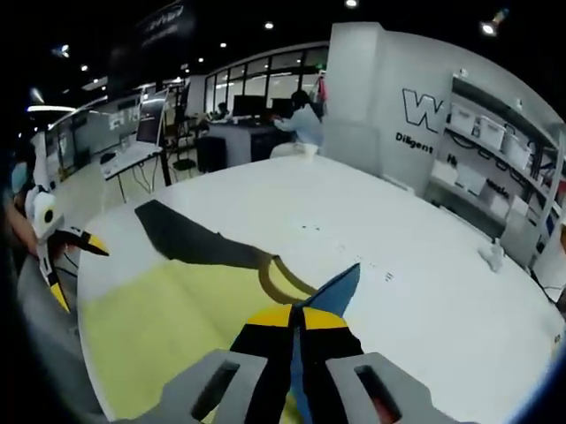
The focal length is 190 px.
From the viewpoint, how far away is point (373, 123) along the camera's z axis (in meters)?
2.088

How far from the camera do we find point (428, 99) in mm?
1467

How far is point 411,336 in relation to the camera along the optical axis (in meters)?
0.225

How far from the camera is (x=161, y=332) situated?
0.194 metres

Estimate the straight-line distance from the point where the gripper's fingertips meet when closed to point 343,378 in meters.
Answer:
0.084

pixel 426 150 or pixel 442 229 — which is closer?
pixel 442 229

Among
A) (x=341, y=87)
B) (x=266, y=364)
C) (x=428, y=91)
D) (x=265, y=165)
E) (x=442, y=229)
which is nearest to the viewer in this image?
(x=266, y=364)

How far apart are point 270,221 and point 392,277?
0.311m

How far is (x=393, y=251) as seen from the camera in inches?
16.02

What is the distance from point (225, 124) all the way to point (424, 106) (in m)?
2.627

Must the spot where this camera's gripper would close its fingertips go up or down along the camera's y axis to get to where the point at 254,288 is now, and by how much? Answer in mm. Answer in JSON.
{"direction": "down", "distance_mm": 56}

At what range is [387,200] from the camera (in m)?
0.648

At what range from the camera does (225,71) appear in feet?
13.536

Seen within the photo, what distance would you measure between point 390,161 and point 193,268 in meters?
2.518

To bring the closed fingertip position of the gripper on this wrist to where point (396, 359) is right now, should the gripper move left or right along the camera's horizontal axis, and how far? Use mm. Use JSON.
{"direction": "right", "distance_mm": 146}

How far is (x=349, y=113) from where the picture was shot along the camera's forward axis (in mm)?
2102

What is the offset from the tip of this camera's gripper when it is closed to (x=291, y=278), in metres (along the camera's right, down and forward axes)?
(-0.014, 0.046, 0.192)

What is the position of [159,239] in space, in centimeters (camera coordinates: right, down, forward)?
(-30.8, 4.3, 35.2)

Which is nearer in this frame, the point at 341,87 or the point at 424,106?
the point at 424,106

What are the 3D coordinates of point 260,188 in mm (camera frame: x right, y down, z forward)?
(-107, -107, 601)

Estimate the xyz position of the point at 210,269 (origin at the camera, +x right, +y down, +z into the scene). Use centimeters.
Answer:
(-14.9, 8.8, 31.0)

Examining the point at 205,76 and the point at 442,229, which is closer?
the point at 442,229

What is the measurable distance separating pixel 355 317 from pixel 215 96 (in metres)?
6.708

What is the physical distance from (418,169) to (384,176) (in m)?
1.285

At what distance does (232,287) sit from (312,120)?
6.834 feet

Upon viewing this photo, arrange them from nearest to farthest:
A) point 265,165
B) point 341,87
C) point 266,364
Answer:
point 266,364 → point 265,165 → point 341,87

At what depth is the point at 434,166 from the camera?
1.370 meters
